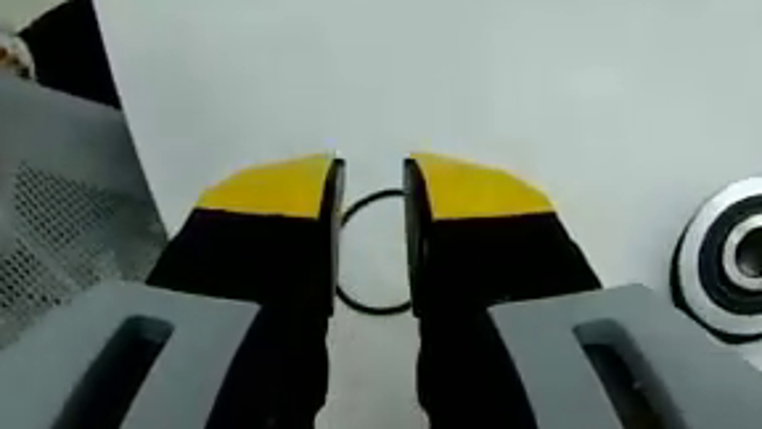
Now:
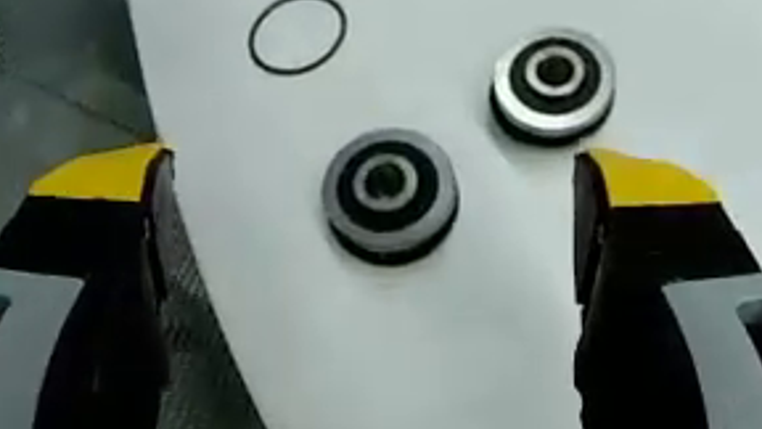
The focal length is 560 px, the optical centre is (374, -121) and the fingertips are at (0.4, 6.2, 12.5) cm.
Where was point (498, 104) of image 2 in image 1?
[684, 298]
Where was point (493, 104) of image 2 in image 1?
[676, 296]
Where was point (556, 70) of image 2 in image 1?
out of view
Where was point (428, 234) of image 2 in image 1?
out of view
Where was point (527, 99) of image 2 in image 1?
[726, 297]
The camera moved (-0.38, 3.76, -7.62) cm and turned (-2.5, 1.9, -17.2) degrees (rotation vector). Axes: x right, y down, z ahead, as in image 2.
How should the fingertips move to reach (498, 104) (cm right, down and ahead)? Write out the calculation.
Same point in image 1: (684, 298)
Lens distortion: too large to triangulate
Depth by eye ≈ 16.9 cm
Right of the camera ≈ 4.0 cm
Down from the camera ≈ 7.4 cm
From the fingertips = (right, down, depth) − fingertips = (4.0, 7.4, 16.9) − (0.4, 6.2, 12.5) = (3.6, 1.2, 4.4) cm
Between the fingers? no
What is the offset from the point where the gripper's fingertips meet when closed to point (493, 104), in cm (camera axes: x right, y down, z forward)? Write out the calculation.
Same point in image 1: (676, 296)
Lens distortion: too large to triangulate
Depth by eye ≈ 17.5 cm
Right of the camera ≈ 4.0 cm
Down from the camera ≈ 7.6 cm
From the fingertips = (right, down, depth) − fingertips = (4.0, 7.6, 17.5) − (0.4, 6.2, 12.5) = (3.6, 1.4, 5.0) cm
Between the fingers? no
